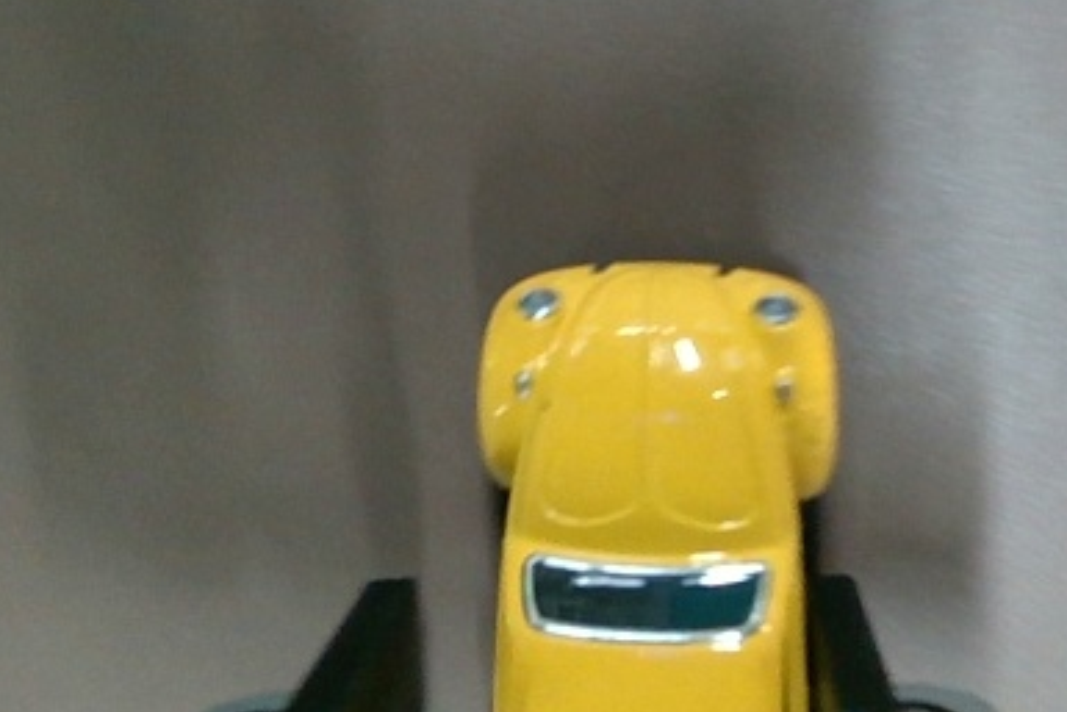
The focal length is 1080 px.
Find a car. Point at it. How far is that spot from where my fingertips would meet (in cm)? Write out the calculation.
Where the fingertips would meet: at (612, 622), depth ≈ 16.4 cm
Car: at (655, 602), depth ≈ 12.0 cm
Ahead = object depth − fingertip depth = 12.0 − 16.4 = -4.4 cm
Right of the fingertips ≈ 0.8 cm
Down from the fingertips ≈ -1.8 cm
Straight-line distance = √(ahead² + right² + down²) = √((-4.4)² + 0.8² + (-1.8)²) = 4.8 cm
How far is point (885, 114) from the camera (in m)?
0.15
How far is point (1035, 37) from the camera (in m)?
0.15
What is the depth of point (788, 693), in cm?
12.5
